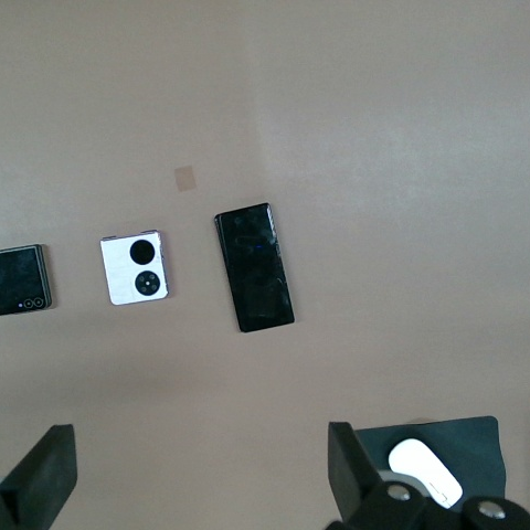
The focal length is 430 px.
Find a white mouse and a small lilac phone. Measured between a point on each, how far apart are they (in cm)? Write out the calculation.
White mouse: at (424, 470), depth ≈ 54.7 cm
Small lilac phone: at (136, 269), depth ≈ 53.8 cm
Difference across the image ≈ 45.1 cm
Depth difference = 54.7 − 53.8 = 0.9 cm
Total distance = √(difference across the image² + depth difference²) = √(45.1² + 0.9²) = 45.1 cm
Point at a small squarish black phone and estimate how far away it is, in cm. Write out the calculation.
Location: (17, 281)
Edge pixels: (11, 249), (23, 312)
Size in pixels = √((23 − 11)² + (312 − 249)²) = 64 px
Real size ≈ 8.2 cm
Depth = focal length × real size / size in pixels = 430 × 8.2 / 64 = 55.1 cm
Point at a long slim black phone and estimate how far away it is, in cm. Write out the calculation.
Location: (254, 267)
Edge pixels: (241, 209), (268, 327)
Size in pixels = √((268 − 241)² + (327 − 209)²) = 121 px
Real size ≈ 15.5 cm
Depth = focal length × real size / size in pixels = 430 × 15.5 / 121 = 55.1 cm
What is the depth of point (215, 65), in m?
0.526
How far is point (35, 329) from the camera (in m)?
0.560
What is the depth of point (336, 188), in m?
0.539
